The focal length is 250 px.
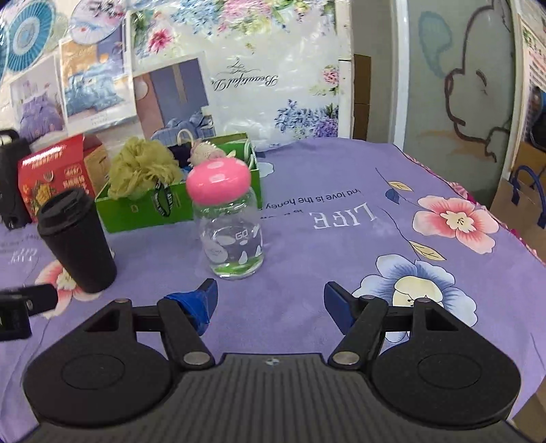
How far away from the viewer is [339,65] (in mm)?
516

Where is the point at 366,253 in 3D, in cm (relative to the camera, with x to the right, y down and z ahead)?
(11.5, 3.9, 29.8)

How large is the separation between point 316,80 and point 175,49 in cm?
32.9

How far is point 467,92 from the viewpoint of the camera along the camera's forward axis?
23.52 inches

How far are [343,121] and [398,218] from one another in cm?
34.4

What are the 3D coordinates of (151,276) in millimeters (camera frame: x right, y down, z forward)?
(-153, 69, 290)

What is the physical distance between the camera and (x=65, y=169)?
396 millimetres

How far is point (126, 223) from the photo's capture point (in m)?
0.371

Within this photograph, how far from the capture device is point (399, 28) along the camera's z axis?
458 mm

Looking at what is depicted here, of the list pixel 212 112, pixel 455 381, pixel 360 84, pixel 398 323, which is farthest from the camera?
pixel 360 84

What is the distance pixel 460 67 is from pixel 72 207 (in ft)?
3.361

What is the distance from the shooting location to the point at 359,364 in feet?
0.176

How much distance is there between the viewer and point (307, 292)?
25.6cm

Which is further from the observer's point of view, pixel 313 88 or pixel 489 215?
pixel 313 88

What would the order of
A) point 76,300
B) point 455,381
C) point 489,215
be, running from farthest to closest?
point 489,215
point 76,300
point 455,381

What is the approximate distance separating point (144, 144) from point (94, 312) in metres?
0.259

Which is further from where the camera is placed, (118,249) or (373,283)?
(118,249)

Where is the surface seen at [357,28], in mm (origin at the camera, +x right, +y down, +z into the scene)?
(211, -489, 477)

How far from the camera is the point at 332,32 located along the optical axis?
46.6 cm

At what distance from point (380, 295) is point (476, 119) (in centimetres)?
89.6

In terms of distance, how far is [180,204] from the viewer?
0.371 metres

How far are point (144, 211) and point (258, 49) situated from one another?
1.340ft
